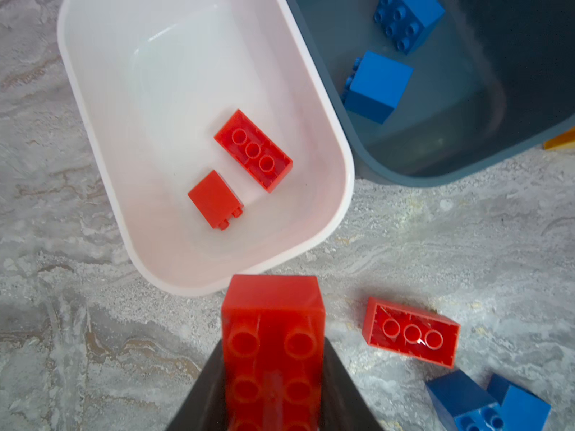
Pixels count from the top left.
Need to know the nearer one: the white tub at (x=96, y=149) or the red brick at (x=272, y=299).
The red brick
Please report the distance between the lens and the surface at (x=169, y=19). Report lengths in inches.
8.7 inches
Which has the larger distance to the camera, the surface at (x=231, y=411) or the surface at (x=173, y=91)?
The surface at (x=173, y=91)
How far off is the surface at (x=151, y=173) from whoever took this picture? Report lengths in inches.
8.5 inches
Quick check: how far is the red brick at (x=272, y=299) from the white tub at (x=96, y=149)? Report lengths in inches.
6.7 inches
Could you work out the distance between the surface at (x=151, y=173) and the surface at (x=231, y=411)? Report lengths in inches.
7.8 inches
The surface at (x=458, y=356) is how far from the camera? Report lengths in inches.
8.4 inches
